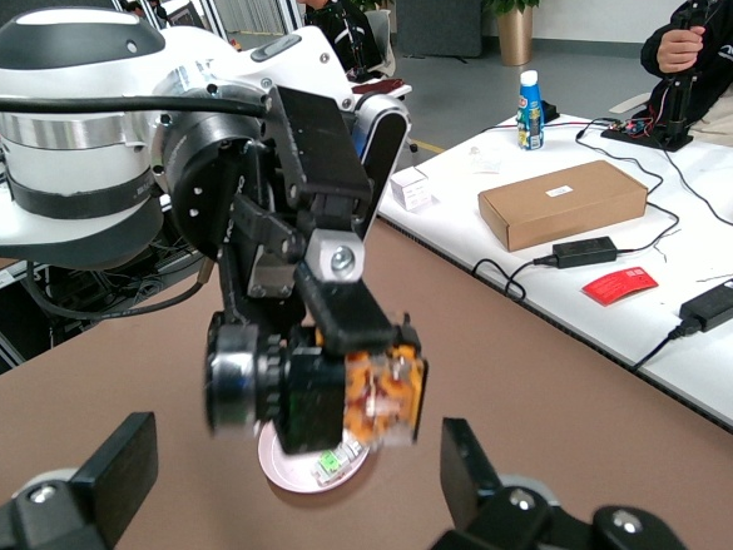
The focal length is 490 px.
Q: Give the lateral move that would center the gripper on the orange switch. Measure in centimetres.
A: I'd say 3.1 cm right.
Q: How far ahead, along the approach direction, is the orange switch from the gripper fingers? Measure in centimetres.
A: Roughly 2.9 cm.
